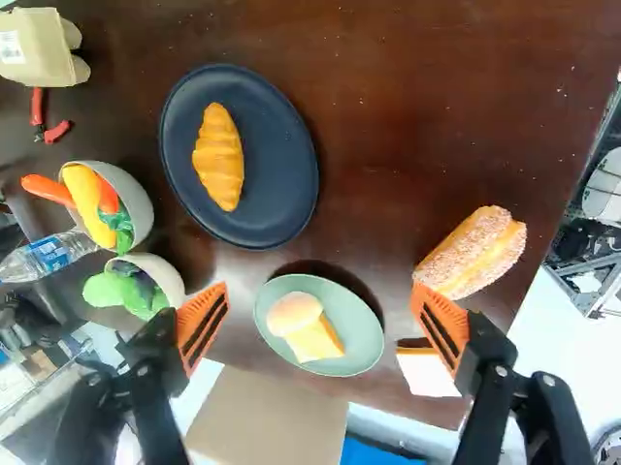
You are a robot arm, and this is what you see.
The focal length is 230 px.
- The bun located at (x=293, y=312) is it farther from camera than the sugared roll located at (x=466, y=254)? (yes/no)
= Yes
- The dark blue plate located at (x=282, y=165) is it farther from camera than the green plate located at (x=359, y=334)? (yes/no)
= No
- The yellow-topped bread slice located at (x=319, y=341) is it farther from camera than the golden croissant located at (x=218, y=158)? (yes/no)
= Yes
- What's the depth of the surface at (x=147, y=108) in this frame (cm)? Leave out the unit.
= 34.4
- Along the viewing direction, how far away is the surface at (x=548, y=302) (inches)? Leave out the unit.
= 39.4
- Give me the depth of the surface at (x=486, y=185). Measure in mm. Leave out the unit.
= 261
